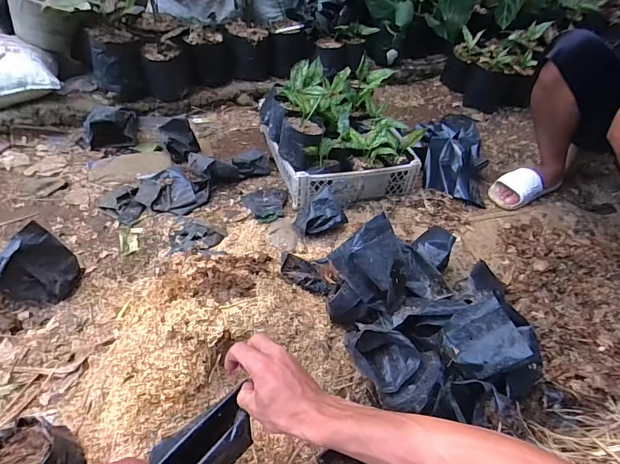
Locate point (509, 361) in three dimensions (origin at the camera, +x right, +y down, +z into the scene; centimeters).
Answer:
(32.3, 20.9, 59.1)

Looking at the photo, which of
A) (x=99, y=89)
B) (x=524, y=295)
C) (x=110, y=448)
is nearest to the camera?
(x=110, y=448)

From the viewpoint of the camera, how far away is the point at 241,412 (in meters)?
0.45

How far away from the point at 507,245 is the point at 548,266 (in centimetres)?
12.8

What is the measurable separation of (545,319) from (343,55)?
124.9 centimetres

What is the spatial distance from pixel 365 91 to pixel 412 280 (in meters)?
0.80

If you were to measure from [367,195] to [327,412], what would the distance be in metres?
0.81

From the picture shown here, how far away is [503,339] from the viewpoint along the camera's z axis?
24.28 inches

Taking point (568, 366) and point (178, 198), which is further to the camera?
point (178, 198)

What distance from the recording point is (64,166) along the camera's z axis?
3.964 ft

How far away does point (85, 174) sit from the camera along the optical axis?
3.901 ft

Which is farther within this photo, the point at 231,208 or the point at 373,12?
the point at 373,12

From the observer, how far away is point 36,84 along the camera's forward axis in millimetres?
1255

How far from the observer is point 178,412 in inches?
24.75

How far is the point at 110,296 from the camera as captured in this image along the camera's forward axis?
0.87 m

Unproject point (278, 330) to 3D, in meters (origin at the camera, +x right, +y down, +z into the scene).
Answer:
(-0.054, 0.175, 0.666)

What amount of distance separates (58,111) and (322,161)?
3.041ft

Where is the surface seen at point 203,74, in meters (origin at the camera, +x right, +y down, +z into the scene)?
(-0.391, -0.579, 1.418)

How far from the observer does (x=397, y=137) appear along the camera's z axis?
1192mm

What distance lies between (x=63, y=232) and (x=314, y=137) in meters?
0.71

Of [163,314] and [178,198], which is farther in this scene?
[178,198]

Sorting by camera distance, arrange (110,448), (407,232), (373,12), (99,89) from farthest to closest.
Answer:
(373,12), (99,89), (407,232), (110,448)

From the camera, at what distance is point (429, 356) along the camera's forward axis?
0.66 metres
